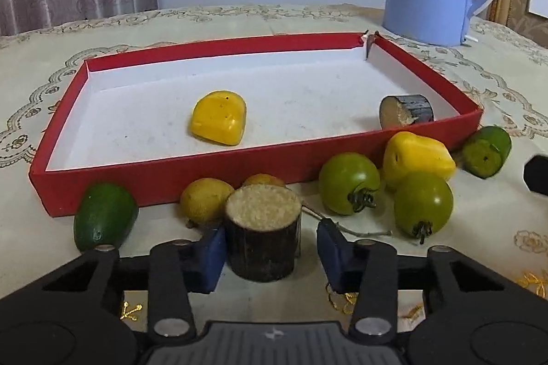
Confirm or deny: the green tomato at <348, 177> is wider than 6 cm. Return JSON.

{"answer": false}

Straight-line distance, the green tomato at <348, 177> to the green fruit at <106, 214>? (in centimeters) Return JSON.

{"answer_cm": 12.4}

